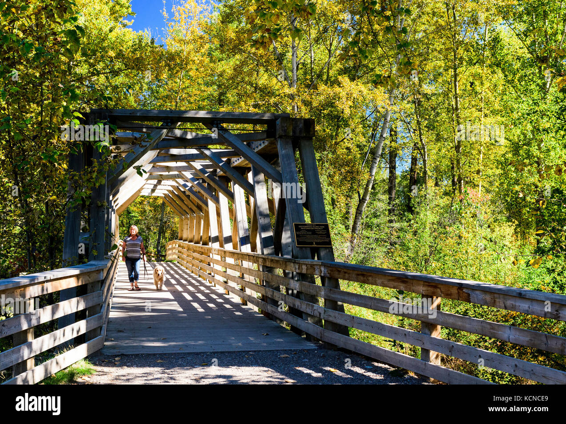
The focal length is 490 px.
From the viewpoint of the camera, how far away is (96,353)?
5.31 meters

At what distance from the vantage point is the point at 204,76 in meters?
21.9

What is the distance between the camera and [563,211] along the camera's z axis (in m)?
8.89

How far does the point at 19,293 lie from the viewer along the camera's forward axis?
140 inches

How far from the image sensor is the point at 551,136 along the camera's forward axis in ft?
49.6

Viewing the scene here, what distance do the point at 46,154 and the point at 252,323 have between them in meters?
4.32

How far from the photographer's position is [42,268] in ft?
20.3

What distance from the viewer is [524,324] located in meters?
8.10

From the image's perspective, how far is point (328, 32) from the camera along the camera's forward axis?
17.5 metres

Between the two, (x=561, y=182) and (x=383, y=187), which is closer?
(x=561, y=182)

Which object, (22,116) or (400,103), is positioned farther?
(400,103)

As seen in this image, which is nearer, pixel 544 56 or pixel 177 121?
pixel 544 56

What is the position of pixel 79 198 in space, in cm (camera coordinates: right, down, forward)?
(-241, -17, 578)

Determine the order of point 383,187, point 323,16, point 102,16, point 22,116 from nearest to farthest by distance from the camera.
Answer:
1. point 22,116
2. point 323,16
3. point 102,16
4. point 383,187

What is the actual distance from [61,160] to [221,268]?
24.1 feet

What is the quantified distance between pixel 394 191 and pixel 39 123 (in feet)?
76.5

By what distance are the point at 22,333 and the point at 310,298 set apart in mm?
3617

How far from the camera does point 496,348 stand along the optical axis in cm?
853

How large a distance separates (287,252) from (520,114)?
13.6 meters

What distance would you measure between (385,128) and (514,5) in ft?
24.6

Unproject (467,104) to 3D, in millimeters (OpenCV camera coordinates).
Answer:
(8960, -5202, 23787)

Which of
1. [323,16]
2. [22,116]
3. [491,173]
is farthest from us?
[491,173]

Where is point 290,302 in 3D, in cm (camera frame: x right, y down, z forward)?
(11, 128, 688)
